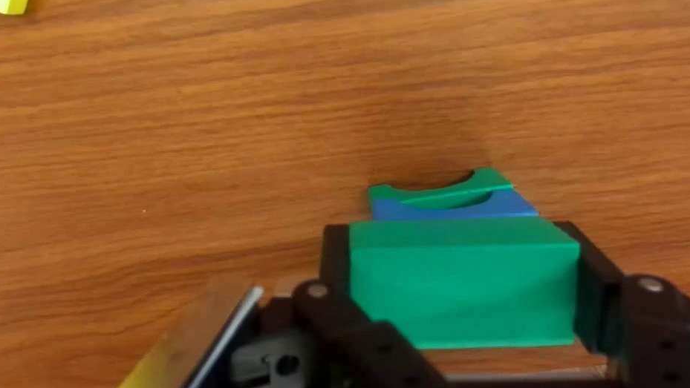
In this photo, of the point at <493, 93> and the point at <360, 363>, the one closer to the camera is the point at <360, 363>.
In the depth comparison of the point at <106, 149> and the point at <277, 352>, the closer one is the point at <277, 352>.
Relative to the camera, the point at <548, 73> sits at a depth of 0.24 m.
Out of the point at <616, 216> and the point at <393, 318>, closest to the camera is the point at <393, 318>.
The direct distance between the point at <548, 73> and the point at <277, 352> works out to 0.18 m.
